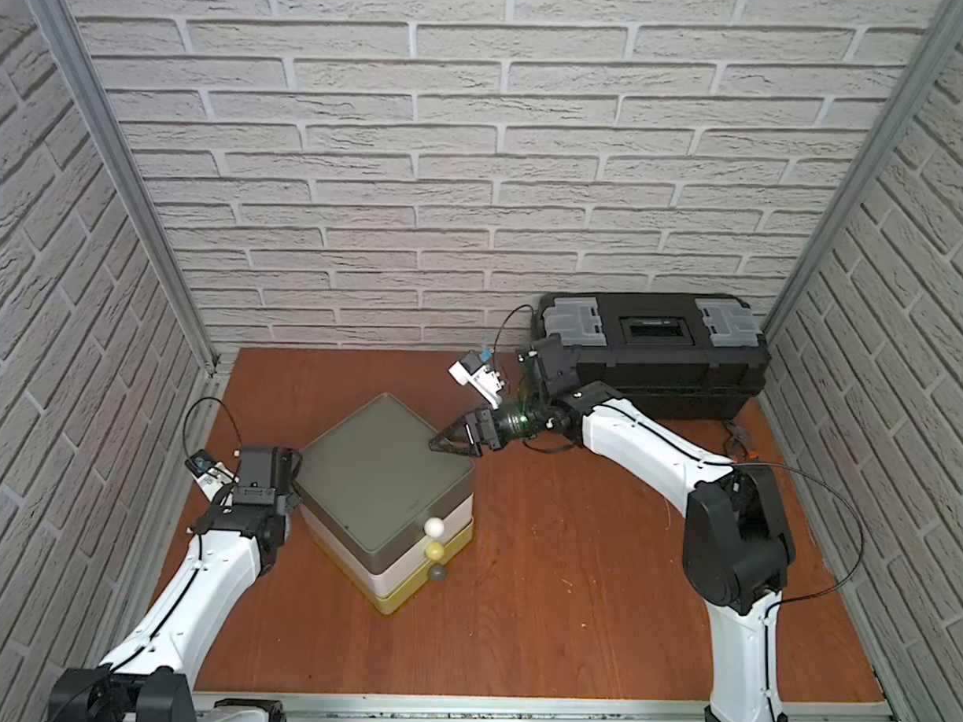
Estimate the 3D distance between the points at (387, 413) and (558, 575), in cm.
38.5
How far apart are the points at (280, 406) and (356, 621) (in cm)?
47.6
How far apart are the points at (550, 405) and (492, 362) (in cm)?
13.1
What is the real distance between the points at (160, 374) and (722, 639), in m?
1.020
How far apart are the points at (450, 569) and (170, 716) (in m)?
0.563
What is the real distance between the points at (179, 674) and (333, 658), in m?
0.445
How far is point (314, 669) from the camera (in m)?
0.839
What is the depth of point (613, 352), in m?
1.004
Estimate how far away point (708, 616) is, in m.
0.623
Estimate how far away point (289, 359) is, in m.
1.244
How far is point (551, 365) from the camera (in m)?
0.757
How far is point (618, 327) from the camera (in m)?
1.046
